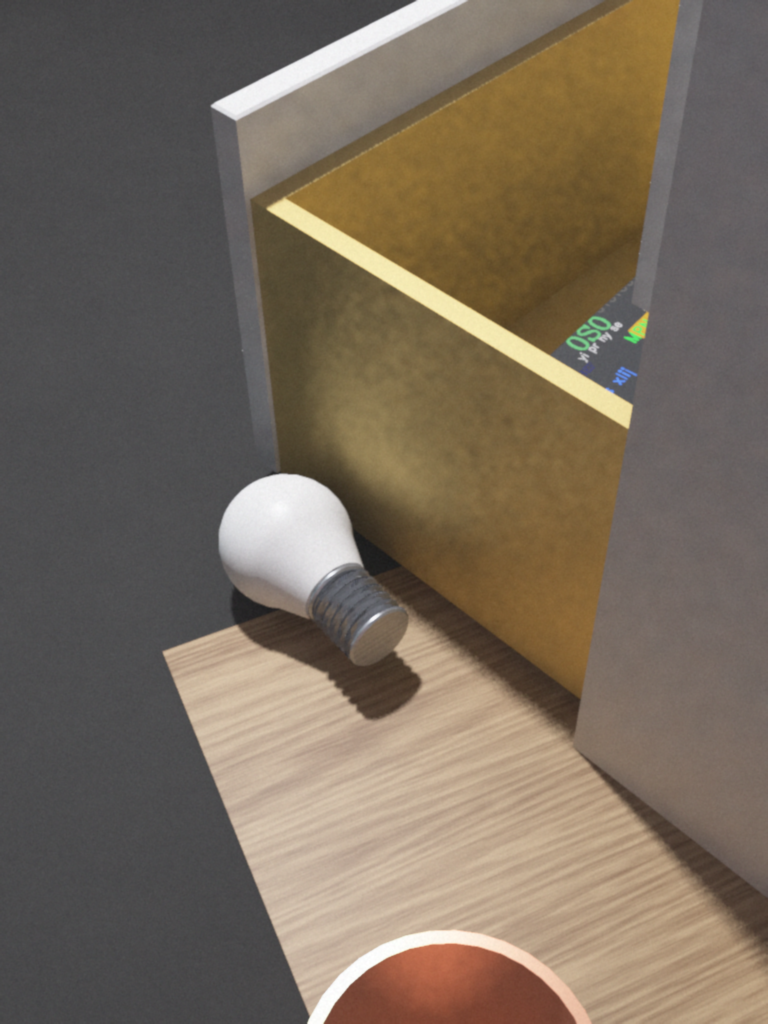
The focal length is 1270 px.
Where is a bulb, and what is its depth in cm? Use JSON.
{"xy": [308, 564], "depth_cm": 43.6}
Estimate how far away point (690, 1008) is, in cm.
37.2
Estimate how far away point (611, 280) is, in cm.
58.2
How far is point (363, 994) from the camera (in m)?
0.300
